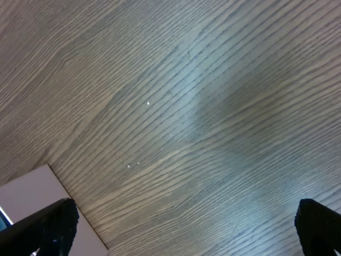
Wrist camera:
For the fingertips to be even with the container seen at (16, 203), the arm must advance 165 mm.
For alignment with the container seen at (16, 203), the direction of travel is left.
